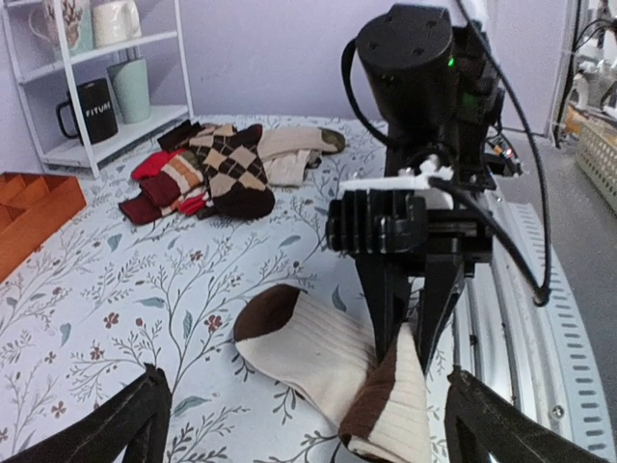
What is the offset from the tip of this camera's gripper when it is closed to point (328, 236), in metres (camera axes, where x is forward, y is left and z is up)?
(0.034, -0.008, 0.048)

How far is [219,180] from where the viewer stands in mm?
357

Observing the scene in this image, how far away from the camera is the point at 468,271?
20.0 cm

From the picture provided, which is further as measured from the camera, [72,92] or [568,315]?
[72,92]

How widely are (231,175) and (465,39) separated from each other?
0.276 metres

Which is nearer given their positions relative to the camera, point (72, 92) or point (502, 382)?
point (502, 382)

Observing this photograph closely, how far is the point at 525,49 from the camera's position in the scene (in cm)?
49.6

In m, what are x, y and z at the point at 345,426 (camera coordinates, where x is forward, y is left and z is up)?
(0.148, -0.021, -0.103)

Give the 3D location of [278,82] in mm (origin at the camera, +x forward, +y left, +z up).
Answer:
(690, 62, 324)

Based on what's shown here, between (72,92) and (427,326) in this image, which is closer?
(427,326)

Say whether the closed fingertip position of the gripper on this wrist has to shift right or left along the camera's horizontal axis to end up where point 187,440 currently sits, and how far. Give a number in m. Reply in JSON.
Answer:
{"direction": "left", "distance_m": 0.074}

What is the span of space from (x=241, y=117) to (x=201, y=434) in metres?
0.635

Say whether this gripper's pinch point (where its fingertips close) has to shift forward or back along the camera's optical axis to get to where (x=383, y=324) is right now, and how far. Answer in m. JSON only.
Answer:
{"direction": "forward", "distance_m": 0.094}

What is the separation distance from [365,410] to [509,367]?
0.409 ft

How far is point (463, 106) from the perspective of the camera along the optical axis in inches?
9.31

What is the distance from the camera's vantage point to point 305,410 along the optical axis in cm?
18.6

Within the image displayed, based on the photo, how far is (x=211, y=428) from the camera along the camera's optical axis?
0.574 ft

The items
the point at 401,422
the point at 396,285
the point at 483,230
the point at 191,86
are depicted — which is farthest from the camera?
the point at 191,86

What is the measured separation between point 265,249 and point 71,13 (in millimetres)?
529

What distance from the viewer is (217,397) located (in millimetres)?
193

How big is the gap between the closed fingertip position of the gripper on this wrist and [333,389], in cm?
10.6

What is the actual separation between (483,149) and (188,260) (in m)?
0.417

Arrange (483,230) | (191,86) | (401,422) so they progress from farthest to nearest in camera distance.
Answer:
(191,86) → (483,230) → (401,422)

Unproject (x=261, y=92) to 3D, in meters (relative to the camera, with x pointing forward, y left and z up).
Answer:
(0.711, 0.101, 0.310)

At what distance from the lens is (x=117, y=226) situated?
1.181 feet

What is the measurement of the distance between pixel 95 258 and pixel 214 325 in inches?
7.01

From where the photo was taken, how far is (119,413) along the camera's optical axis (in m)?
0.065
